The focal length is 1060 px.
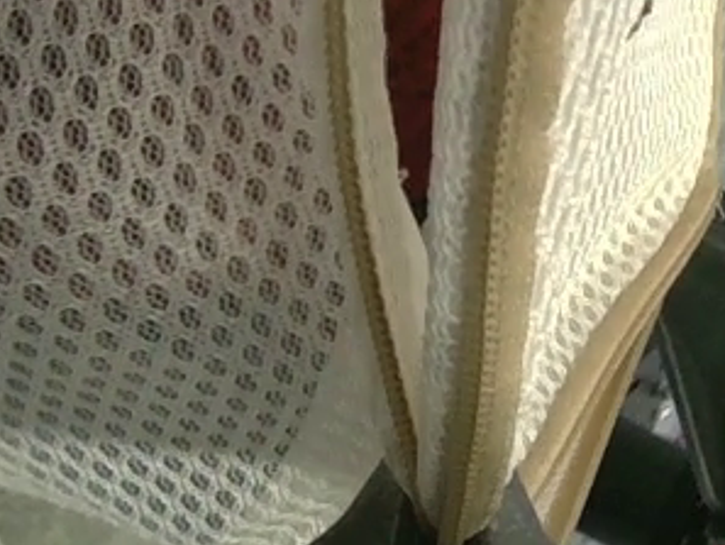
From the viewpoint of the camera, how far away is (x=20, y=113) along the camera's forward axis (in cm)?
12.2

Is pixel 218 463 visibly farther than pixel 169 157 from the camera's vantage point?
Yes

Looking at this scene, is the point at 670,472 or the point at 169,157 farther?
the point at 670,472

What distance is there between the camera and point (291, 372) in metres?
0.132

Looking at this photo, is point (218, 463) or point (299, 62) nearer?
point (299, 62)

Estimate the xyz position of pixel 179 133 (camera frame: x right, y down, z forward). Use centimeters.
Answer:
(-2.0, -1.5, 12.1)

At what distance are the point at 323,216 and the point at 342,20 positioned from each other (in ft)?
0.071

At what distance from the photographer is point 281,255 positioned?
12.5 cm

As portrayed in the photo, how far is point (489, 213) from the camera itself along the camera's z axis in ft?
0.308

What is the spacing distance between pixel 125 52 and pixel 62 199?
19 millimetres

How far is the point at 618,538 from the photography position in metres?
0.488

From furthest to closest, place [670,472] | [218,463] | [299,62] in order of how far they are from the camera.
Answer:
[670,472], [218,463], [299,62]

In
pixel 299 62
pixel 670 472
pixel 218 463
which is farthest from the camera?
pixel 670 472

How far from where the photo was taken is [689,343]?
0.230 m

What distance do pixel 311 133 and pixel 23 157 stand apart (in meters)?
0.033

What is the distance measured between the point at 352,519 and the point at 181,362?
0.120 feet

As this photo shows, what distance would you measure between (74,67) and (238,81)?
0.057 ft

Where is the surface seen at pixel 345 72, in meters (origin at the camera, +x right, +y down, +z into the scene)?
(-0.001, -0.021, 0.114)

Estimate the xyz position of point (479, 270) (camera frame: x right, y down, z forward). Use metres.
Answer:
(0.011, 0.000, 0.096)

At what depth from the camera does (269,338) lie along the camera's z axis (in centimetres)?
13.0

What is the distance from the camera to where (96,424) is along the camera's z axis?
14.4 centimetres

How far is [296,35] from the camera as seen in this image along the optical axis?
0.374 ft

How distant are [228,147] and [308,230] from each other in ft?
0.041
